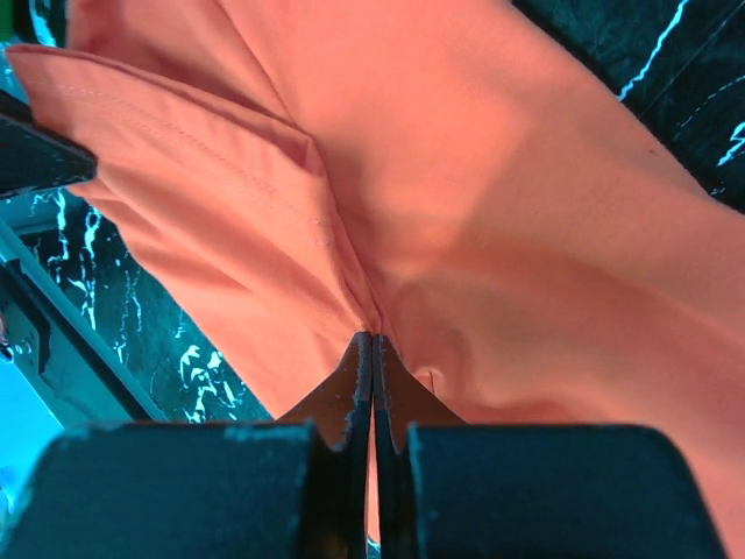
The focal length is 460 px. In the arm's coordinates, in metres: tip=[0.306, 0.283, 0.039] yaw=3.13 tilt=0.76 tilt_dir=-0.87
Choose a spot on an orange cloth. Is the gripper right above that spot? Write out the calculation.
Orange cloth: at (408, 169)
Spot straight below the gripper: (405, 320)
Gap right in the picture ~ 0.000 m
Gap up in the picture ~ 0.054 m
Picture right, in the arm's axes = (cos(yaw), sin(yaw)) = (cos(3.13), sin(3.13)) = (-1.000, 0.012)
Picture up, in the arm's axes = (-sin(yaw), cos(yaw)) = (-0.012, -1.000)
Move = gap right * picture right + gap up * picture up = 0.000 * (-1.000, 0.012) + 0.054 * (-0.012, -1.000) = (-0.001, -0.054) m
New position = tip + move = (0.306, 0.283) + (-0.001, -0.054) = (0.305, 0.229) m
Distance to move = sqrt((-0.001)**2 + (-0.054)**2) = 0.054 m
Lined up (within 0.02 m)? 0.054 >= 0.02, so no
